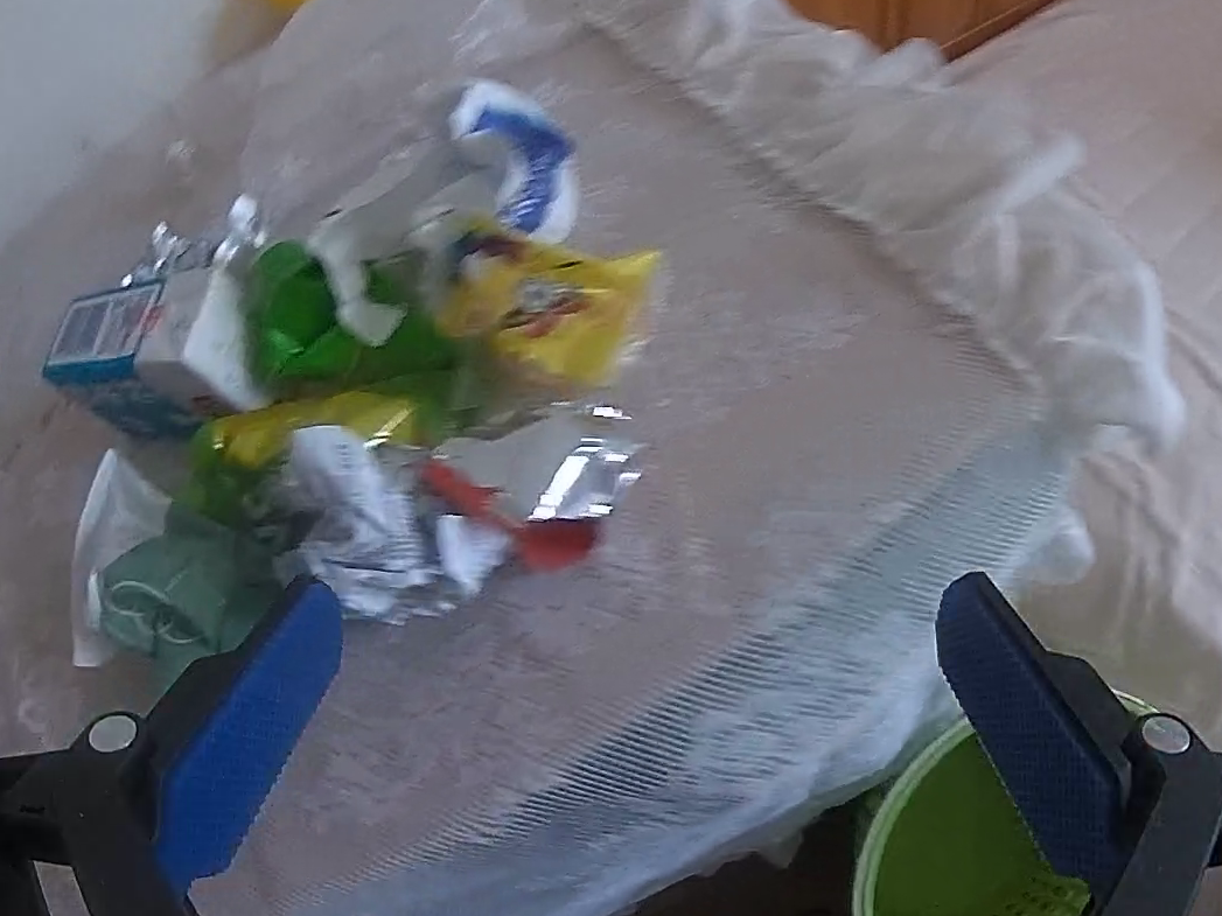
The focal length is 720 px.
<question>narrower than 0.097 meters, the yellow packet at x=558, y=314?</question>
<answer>yes</answer>
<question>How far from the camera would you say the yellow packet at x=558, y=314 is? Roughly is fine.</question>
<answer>23 centimeters or so.</answer>
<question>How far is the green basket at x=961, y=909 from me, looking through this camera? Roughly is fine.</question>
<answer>The green basket at x=961, y=909 sits about 49 centimeters away.</answer>
